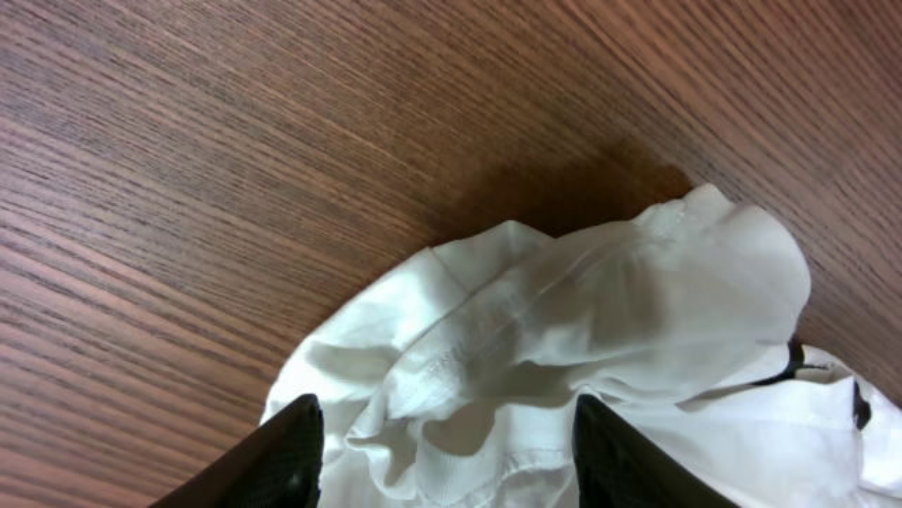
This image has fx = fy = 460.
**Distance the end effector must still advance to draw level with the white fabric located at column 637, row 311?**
~40 mm.

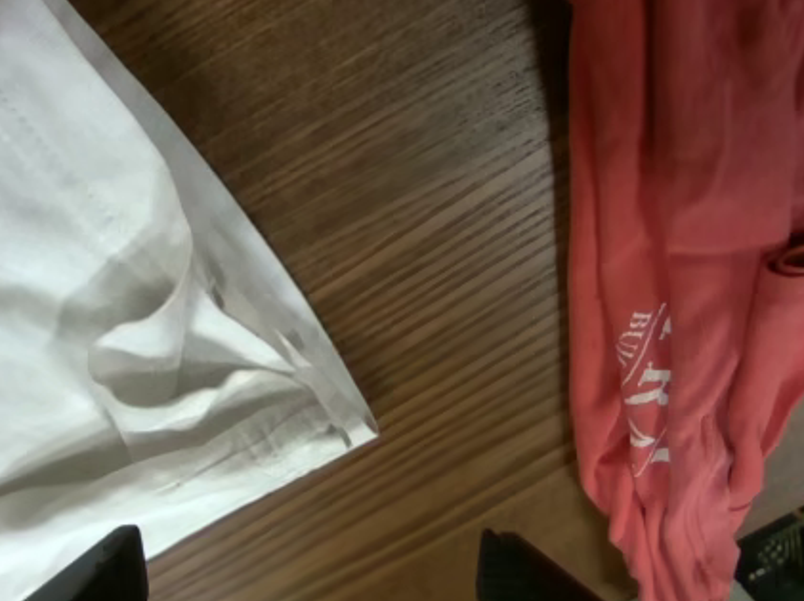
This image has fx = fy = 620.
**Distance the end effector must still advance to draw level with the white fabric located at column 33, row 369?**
~85 mm.

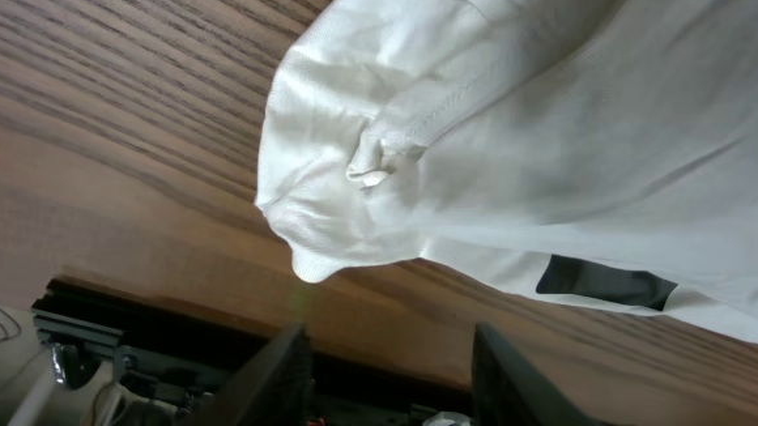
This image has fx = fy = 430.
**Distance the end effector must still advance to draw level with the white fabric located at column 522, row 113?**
~60 mm.

